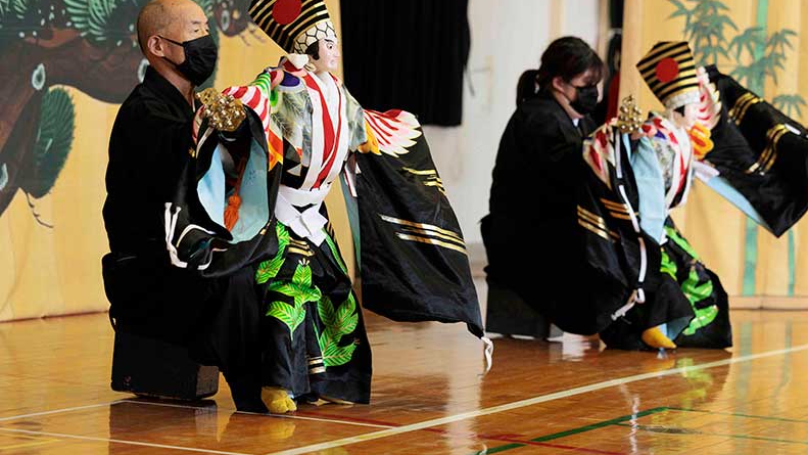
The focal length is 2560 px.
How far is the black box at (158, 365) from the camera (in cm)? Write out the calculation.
Opposite edges: (112, 358), (220, 377)
Real size ≈ 29.3 cm
Size in the image = √((220 - 112)² + (377 - 358)²) = 110 px
Distance from the camera = focal length × real size / size in the image = 2560 × 29.3 / 110 = 681.9 cm
